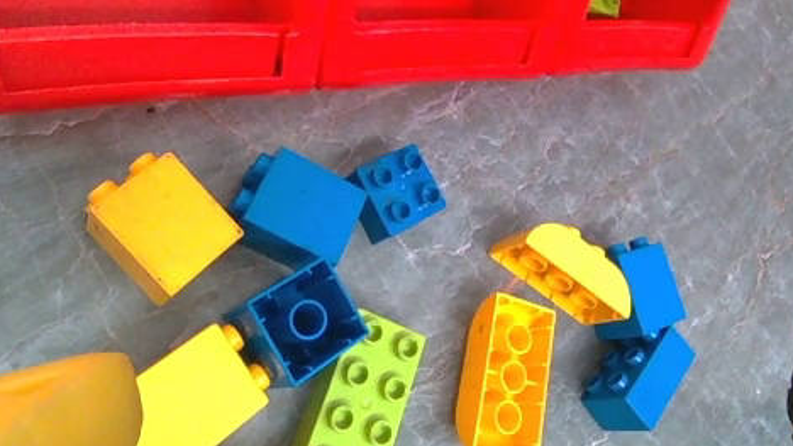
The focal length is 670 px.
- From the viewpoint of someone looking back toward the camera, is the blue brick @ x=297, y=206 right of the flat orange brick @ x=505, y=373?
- yes
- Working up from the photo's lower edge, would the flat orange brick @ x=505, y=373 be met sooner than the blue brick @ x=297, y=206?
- yes
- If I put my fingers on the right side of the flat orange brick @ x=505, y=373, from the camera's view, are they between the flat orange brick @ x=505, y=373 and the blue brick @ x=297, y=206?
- no
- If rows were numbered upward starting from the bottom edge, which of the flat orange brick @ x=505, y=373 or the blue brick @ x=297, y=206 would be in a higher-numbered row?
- the blue brick
